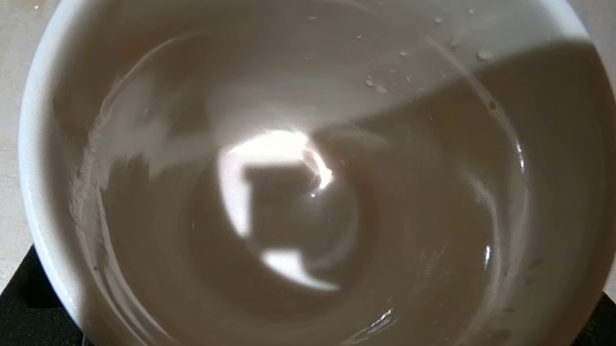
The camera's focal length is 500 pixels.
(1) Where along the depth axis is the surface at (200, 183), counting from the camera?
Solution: 12.7 centimeters
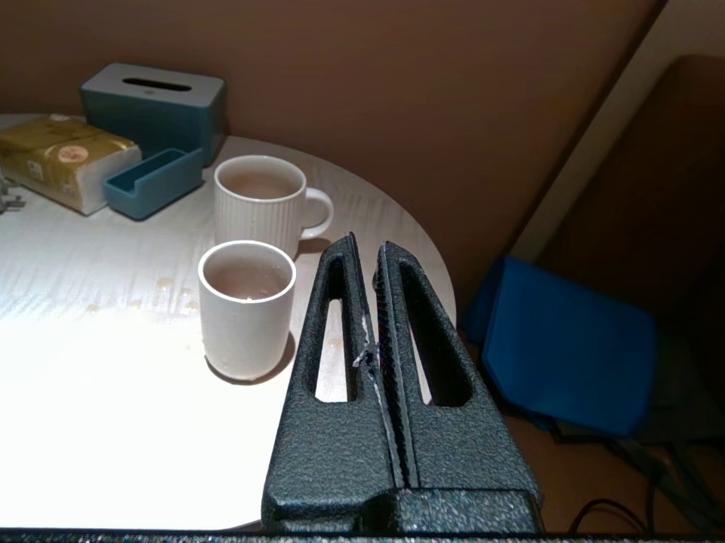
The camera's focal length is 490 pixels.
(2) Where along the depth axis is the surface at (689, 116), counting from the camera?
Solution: 69.6 centimeters
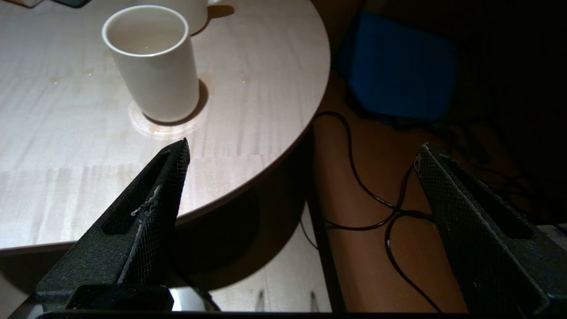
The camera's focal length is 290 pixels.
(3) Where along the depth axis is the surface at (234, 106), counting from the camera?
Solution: 34.8 centimeters
